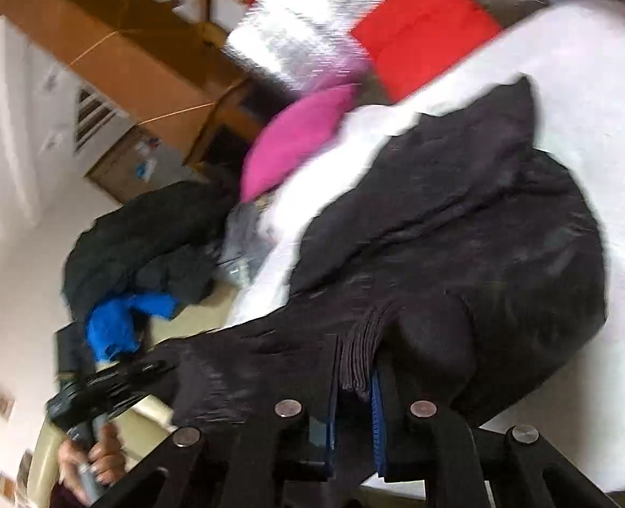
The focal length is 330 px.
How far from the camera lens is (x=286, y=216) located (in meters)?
1.026

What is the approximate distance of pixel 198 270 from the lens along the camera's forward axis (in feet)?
3.205

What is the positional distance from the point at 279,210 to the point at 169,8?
1179 millimetres

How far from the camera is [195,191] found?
1.113 metres

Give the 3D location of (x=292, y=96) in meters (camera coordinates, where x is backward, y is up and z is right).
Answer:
(-1.248, 0.640, -0.095)

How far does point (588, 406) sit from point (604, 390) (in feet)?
0.054

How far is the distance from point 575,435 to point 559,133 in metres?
0.334

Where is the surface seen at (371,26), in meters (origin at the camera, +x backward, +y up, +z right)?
(-0.877, 0.736, 0.167)

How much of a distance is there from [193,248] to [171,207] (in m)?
0.175

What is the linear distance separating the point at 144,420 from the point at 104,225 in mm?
659

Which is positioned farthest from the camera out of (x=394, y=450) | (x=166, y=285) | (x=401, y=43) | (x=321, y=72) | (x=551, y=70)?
(x=321, y=72)

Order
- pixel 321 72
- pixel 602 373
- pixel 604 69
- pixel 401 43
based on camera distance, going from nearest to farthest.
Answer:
pixel 602 373
pixel 604 69
pixel 401 43
pixel 321 72

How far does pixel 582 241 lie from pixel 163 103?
1.442 meters

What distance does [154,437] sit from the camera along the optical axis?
86.4 centimetres

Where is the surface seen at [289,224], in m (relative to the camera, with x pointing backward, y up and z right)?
(-1.027, 0.091, -0.073)

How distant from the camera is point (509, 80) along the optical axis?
44.5 cm

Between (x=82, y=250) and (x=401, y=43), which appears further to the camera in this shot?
(x=82, y=250)

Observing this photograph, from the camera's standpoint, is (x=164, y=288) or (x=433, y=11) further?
(x=164, y=288)

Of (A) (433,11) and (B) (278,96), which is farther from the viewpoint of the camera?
(B) (278,96)

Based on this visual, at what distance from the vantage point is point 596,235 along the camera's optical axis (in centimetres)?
19.3

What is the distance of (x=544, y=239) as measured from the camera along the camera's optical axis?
23.1cm

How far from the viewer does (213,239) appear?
108.5 centimetres

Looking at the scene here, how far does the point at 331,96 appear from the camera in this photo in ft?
3.176
